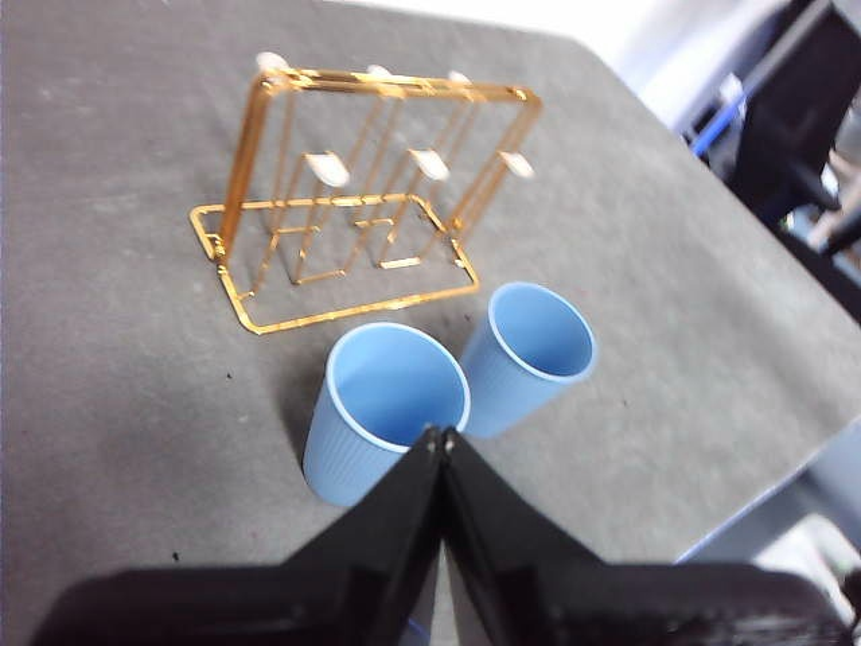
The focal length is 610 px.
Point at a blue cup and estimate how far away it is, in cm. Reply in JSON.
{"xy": [533, 346], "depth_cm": 46.7}
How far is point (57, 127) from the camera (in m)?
0.473
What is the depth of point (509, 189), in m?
0.691
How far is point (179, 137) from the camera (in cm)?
52.2
